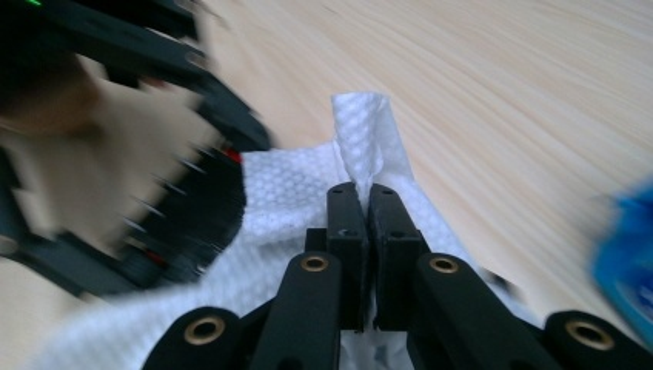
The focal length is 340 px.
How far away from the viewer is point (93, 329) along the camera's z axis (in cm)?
9.6

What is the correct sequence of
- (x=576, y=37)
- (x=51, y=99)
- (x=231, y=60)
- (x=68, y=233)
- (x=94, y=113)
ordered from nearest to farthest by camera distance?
(x=68, y=233) < (x=51, y=99) < (x=94, y=113) < (x=231, y=60) < (x=576, y=37)

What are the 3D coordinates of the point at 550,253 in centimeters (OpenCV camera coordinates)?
(10.1, 3.1, 15.0)

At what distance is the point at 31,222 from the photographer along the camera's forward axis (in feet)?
0.345

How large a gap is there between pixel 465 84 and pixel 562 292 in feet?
0.451

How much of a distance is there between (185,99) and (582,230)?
0.749 ft

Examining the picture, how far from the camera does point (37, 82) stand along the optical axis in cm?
12.7

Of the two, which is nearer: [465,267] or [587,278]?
[465,267]

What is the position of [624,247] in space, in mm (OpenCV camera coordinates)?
(115, 24, 128)

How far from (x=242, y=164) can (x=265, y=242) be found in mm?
42

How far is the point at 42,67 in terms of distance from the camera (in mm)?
121

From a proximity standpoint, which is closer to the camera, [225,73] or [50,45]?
[50,45]

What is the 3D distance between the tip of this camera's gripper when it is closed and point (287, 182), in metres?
0.023

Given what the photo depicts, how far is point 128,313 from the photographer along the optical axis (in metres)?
0.096

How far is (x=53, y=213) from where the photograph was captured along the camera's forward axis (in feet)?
0.526

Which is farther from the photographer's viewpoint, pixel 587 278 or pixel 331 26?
pixel 331 26

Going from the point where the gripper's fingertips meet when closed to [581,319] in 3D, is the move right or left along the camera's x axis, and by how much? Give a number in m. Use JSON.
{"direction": "right", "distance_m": 0.033}

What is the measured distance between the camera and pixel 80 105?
0.161 meters

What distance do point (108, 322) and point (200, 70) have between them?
0.300 feet

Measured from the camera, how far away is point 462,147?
188mm

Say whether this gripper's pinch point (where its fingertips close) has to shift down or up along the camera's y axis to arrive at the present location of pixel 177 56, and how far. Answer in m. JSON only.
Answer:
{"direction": "up", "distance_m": 0.054}

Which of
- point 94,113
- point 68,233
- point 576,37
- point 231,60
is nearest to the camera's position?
point 68,233

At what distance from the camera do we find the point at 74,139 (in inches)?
7.42

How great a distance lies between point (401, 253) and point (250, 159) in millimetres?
81

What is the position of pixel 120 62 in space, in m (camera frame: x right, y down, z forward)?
(-0.074, -0.044, 0.119)

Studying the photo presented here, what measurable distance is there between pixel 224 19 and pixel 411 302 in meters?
0.267

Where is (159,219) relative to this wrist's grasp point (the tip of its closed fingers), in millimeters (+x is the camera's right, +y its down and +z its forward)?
(-71, 6, 13)
